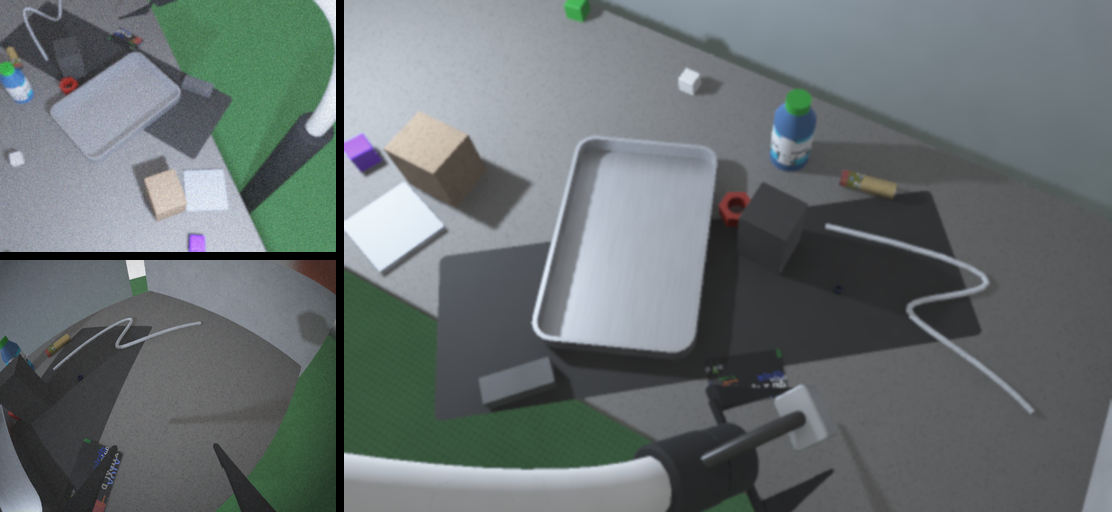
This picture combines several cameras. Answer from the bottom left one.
Query: Please report the distance between the lens and the nut at 80,377. In cm, please. A rough figure will do. Don't use digits.
Result: twenty centimetres
Query: From the camera's point of view, which is nearer: the block at 22,390 or the bottle at 11,351?
Result: the block
Query: Which object lies further away from the lens, the battery at 57,345 or the card at 85,467?
Result: the battery
Query: what is the distance from camera to the point at 41,286 minus the distance to the point at 13,370
In cm, please. A rough figure will do. Don't use digits.
Result: seventeen centimetres
Query: How far from the nut at 80,377 is the bottle at 11,351? In cm, please. A rough figure will do. Don't use digits.
Result: nineteen centimetres
Query: What depth does the camera see the point at 36,426 at? In cm, please. A rough figure will do. Don't use digits.
Result: fifteen centimetres
Query: The point at 189,376 or the point at 178,442, farther from camera?
Result: the point at 189,376
Query: Which is further into the scene, the point at 262,379 or the point at 157,322?
Result: the point at 157,322
